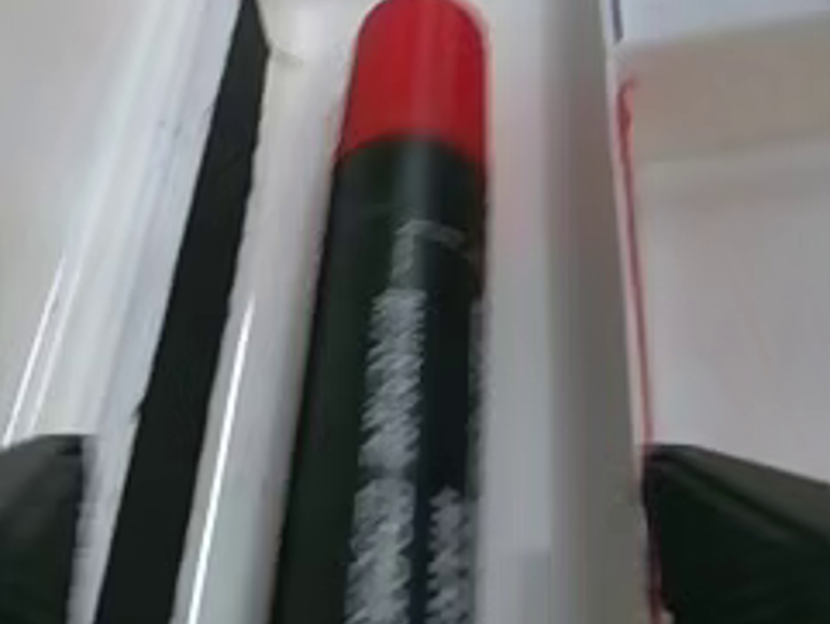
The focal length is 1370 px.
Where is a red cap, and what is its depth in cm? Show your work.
Position in the image: (418, 60)
Edges: (351, 71), (485, 81)
Size in pixels = √((485 - 351)² + (81 - 71)²) = 134 px
Real size ≈ 1.7 cm
Distance = focal length · real size / size in pixels = 1370 · 1.7 / 134 = 17.4 cm
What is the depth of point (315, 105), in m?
0.186
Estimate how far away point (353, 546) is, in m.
0.117
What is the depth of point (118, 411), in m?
0.137
